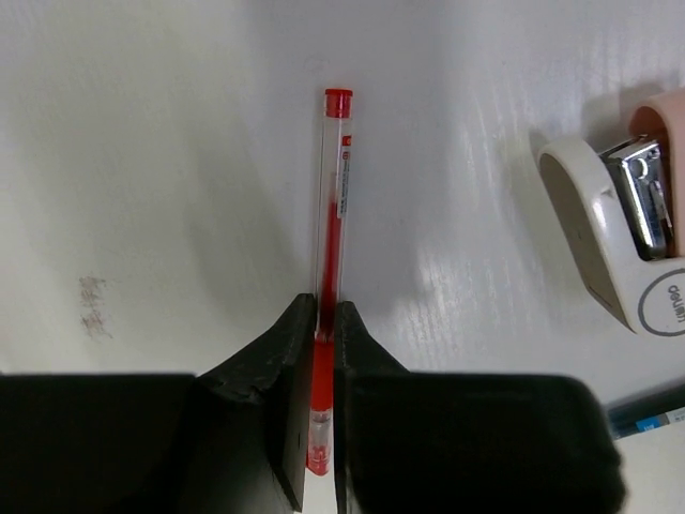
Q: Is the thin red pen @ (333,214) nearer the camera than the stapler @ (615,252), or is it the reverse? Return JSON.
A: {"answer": "stapler"}
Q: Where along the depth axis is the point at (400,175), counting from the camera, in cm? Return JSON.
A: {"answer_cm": 13.4}
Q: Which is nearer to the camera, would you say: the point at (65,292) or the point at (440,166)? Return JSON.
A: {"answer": "point at (440,166)"}
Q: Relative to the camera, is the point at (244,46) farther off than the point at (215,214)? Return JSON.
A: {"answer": false}
